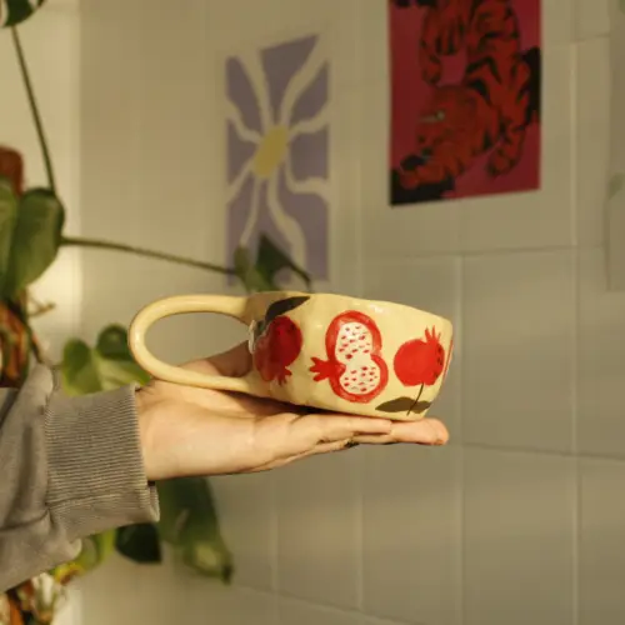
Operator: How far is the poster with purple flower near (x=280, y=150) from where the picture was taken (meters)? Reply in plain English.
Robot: That's 1.78 m.
